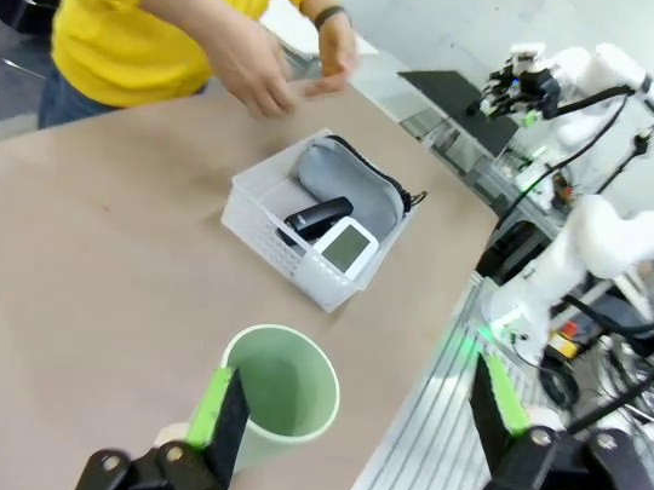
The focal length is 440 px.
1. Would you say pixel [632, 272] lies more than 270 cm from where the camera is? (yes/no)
No
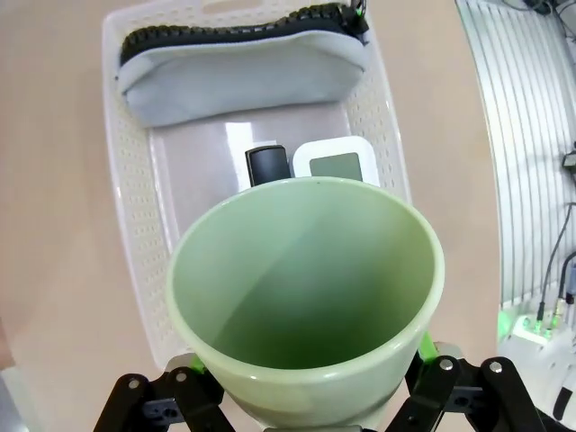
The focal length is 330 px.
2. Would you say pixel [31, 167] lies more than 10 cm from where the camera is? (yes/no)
Yes
